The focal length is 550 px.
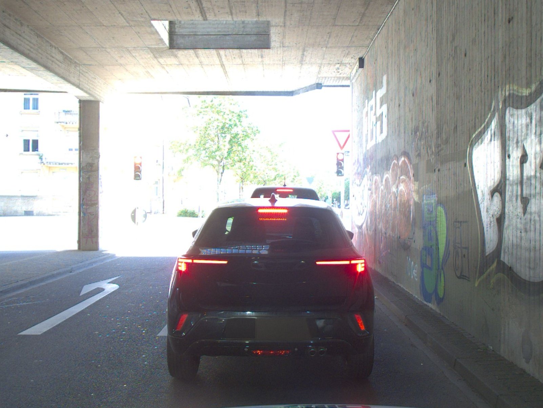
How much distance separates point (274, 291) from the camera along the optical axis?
4324mm

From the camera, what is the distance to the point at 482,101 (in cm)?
577

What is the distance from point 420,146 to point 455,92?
1790mm

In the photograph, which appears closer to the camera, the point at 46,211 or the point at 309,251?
the point at 309,251

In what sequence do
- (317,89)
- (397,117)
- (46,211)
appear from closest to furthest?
(397,117), (317,89), (46,211)

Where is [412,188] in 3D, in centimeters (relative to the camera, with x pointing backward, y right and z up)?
(-875, 228, 23)

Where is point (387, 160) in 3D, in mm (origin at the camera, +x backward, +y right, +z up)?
(-10803, 2303, 821)

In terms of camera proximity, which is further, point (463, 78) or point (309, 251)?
point (463, 78)

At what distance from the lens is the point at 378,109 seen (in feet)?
38.2

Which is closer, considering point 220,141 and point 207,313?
point 207,313

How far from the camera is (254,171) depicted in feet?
232

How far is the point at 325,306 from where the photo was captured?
4.30 meters

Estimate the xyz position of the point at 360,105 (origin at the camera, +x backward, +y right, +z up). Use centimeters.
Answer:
(-1435, 234, 247)

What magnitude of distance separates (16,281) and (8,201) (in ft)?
138

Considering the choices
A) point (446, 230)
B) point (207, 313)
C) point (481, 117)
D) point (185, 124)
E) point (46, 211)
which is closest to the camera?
point (207, 313)

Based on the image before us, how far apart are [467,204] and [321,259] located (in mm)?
2629

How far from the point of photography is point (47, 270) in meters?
11.4

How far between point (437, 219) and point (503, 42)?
2817mm

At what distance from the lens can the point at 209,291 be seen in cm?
431

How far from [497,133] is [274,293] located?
286cm

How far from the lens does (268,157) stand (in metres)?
66.1

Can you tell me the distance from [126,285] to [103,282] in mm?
665

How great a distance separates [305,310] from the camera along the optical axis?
4.26m
